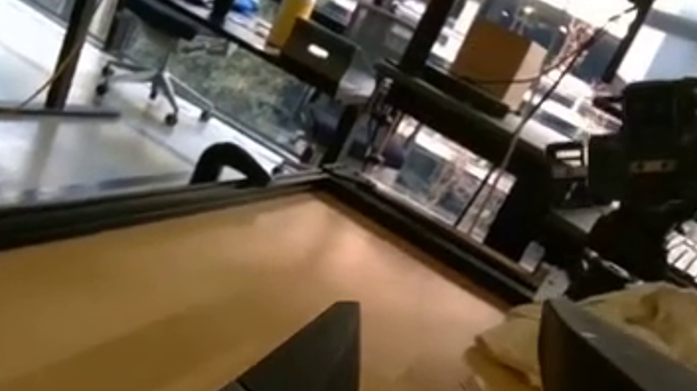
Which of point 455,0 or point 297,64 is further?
point 297,64

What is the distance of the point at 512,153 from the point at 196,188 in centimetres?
60.9

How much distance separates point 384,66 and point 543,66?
13.28 inches

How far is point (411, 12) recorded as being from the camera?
3437 millimetres

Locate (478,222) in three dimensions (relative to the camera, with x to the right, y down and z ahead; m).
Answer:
(0.220, 0.045, 1.068)

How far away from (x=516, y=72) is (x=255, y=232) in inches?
32.13

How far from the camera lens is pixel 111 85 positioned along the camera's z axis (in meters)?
3.573

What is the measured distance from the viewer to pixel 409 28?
3290 millimetres

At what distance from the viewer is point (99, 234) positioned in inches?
18.99

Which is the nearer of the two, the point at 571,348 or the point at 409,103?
the point at 571,348

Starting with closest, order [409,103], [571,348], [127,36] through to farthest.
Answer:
1. [571,348]
2. [409,103]
3. [127,36]

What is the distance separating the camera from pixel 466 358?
559 millimetres

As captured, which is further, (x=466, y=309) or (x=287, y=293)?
(x=466, y=309)

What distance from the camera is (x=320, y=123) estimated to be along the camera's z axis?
3099 millimetres

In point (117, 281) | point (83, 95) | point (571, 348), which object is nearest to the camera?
point (571, 348)

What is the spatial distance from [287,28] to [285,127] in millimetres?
1405

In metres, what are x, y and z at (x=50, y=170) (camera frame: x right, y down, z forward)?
(-1.125, -0.091, 2.490)

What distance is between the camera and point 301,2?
2117 millimetres

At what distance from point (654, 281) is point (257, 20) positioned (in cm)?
216.2

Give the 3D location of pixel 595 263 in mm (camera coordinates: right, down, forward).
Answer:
(285, 78, 717)

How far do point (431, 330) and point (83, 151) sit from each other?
251.9 centimetres

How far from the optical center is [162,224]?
0.542m

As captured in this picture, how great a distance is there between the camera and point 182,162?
310.7cm
